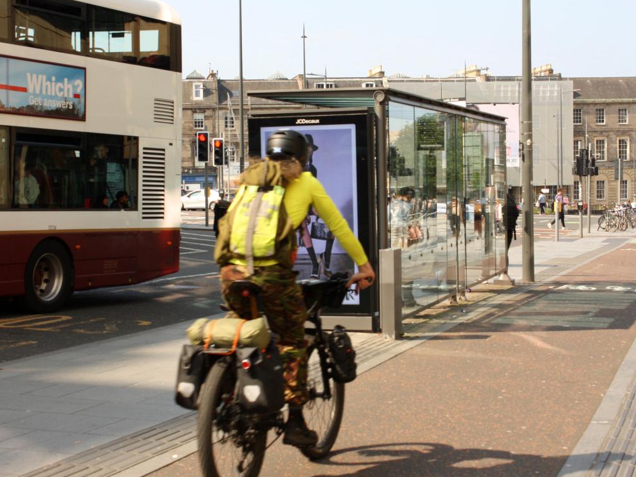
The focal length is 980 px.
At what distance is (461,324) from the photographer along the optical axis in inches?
460

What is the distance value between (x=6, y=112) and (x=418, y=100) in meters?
5.36

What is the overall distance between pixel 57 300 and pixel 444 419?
8335 millimetres

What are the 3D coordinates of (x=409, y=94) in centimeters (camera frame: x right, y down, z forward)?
(102, -161, 1100)

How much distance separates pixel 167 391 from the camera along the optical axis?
7588 millimetres

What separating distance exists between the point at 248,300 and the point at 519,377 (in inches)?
160

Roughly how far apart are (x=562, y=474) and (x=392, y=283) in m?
5.23

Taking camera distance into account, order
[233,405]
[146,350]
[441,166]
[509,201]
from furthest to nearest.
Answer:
[509,201] > [441,166] > [146,350] > [233,405]

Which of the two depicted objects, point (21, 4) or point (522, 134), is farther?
point (522, 134)

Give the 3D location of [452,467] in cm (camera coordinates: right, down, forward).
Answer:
(73, 125, 535)

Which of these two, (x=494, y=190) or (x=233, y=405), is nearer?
(x=233, y=405)

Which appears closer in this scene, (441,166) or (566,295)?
(441,166)

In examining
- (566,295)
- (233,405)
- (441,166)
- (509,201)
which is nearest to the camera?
(233,405)

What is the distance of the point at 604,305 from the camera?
13.8 metres

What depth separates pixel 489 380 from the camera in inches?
315

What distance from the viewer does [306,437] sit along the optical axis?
506cm

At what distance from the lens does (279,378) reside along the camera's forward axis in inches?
179

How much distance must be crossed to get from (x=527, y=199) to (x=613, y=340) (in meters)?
7.52

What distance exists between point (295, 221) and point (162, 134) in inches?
418

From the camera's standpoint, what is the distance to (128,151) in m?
14.6

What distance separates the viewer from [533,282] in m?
17.7

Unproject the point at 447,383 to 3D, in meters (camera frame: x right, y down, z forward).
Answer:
(1.04, 1.16, 7.89)

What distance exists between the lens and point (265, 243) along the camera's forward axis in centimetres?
468
